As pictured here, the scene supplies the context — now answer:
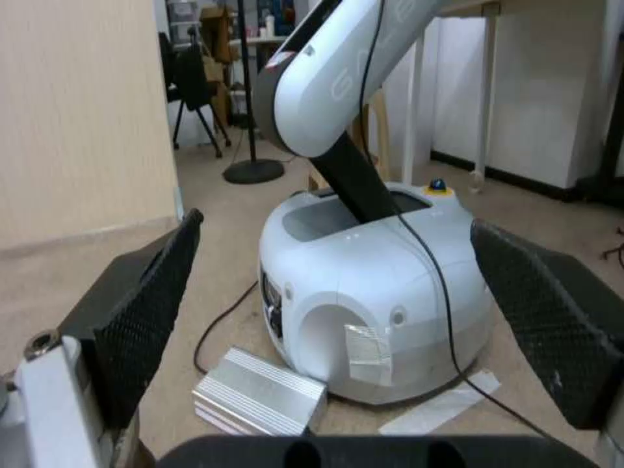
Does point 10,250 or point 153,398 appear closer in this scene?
point 153,398

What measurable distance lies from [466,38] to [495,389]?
1.53 m

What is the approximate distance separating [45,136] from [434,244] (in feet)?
4.87

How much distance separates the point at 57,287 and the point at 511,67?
6.585 feet

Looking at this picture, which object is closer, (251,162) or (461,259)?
(461,259)

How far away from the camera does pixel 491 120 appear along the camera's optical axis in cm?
164.7

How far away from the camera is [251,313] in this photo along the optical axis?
0.90 meters

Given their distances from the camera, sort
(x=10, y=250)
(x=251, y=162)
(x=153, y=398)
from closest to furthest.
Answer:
(x=153, y=398)
(x=10, y=250)
(x=251, y=162)

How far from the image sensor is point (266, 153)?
98.33 inches

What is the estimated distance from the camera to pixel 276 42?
2.88m

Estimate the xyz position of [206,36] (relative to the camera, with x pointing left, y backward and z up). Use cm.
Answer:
(124.1, -362.6, 171.4)

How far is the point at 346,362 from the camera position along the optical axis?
1.947 ft

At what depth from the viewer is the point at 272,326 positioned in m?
0.73

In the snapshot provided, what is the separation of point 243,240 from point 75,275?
0.59 meters

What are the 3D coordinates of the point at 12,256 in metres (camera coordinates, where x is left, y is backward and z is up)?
(1.197, -1.239, -0.064)

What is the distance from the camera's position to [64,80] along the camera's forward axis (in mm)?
1227

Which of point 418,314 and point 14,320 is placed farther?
point 14,320

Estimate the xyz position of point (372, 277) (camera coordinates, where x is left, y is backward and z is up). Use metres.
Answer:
(-0.105, -0.574, -0.058)

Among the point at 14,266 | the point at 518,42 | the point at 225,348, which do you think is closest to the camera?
the point at 225,348

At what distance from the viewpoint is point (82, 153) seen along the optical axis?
1309 mm

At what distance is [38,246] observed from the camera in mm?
1306

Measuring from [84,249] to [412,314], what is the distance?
130.6 centimetres

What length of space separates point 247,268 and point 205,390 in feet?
1.63
